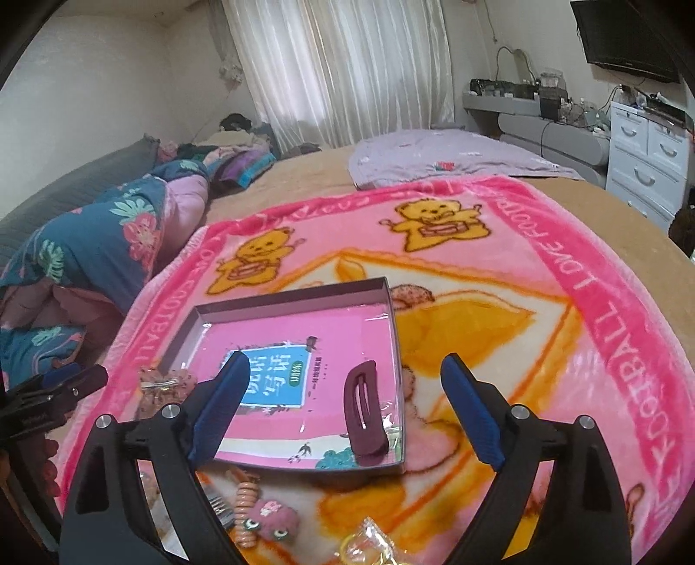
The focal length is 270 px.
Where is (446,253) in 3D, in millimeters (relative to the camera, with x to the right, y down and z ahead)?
(161, -50, 398)

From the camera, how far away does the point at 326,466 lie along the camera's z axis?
19.3 centimetres

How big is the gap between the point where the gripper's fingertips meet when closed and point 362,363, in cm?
15.6

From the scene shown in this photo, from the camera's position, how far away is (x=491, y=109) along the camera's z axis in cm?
171.4

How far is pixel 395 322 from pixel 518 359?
0.461 ft

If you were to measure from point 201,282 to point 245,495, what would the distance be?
0.46m

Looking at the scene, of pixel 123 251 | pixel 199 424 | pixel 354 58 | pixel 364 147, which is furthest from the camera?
pixel 354 58

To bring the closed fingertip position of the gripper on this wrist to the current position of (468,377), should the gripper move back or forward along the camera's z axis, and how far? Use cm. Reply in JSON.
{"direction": "back", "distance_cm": 3.9}

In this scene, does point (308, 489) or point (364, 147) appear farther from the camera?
point (364, 147)

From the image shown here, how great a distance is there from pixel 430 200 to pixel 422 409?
47.5 centimetres

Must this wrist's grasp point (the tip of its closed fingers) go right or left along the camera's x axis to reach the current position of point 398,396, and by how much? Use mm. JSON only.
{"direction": "right", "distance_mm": 48}

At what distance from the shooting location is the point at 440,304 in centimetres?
31.9

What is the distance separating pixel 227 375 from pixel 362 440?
0.476ft

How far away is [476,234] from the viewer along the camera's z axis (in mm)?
419

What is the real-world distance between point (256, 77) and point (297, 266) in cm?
258.8

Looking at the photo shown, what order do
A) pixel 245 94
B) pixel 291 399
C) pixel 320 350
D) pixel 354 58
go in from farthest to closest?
pixel 245 94 → pixel 354 58 → pixel 320 350 → pixel 291 399

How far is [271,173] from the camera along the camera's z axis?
1.26m

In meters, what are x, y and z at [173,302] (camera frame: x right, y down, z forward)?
(-0.359, 0.035, 0.475)

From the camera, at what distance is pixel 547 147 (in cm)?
118.5

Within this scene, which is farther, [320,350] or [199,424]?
[320,350]

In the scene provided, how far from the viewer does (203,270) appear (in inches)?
21.76

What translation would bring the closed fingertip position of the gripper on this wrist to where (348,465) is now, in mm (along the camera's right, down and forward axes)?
(2, 117, 61)

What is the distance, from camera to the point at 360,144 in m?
1.36

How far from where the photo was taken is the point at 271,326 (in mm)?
357

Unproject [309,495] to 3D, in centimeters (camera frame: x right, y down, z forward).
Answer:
(-3.0, 17.8, 17.3)

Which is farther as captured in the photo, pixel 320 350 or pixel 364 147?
pixel 364 147

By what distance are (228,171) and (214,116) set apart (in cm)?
166.7
